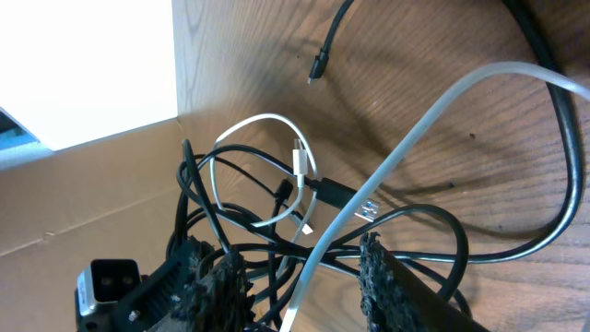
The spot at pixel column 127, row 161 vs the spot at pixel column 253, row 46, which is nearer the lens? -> spot at pixel column 253, row 46
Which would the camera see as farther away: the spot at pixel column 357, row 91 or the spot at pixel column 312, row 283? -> spot at pixel column 312, row 283
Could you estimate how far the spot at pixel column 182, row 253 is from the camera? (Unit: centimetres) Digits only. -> 21.1
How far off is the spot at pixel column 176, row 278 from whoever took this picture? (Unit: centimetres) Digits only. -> 20.9
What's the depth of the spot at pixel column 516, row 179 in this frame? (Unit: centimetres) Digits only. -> 13.4
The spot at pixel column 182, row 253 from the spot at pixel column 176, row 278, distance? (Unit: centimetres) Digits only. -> 1.8
